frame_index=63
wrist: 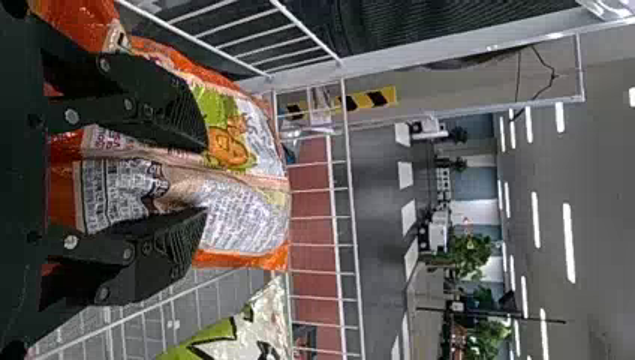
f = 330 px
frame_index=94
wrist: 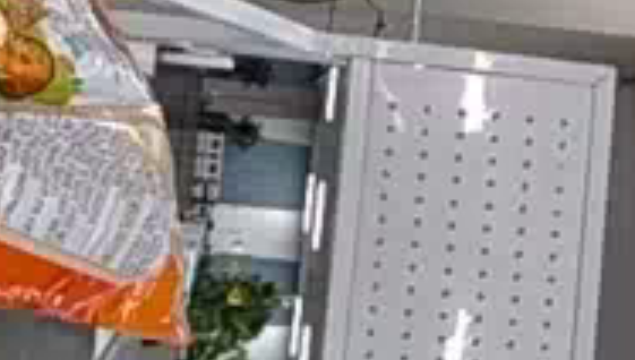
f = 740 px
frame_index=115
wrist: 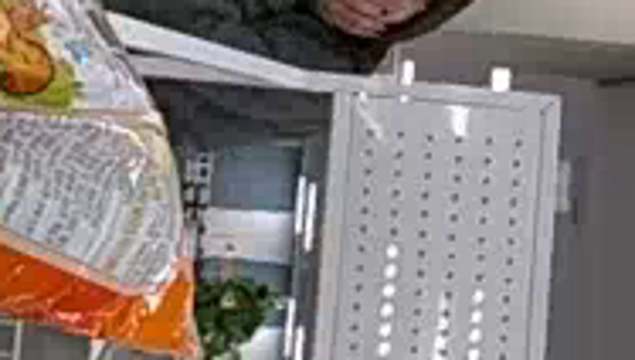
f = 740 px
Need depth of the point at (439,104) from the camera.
Roughly 63.1 cm from the viewpoint.
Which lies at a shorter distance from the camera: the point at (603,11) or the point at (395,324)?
The point at (395,324), it seems.
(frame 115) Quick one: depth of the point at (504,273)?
The depth is 64.9 cm.
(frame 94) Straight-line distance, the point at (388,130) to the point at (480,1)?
Around 175.1 cm.
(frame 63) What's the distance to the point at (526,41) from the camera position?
Its depth is about 25.5 cm.
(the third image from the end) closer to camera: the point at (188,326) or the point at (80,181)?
The point at (80,181) is nearer the lens.
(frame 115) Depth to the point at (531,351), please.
66.3 cm.
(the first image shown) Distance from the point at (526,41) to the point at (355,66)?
I get 14.0 cm.
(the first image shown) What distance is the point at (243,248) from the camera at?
Around 24.1 cm.
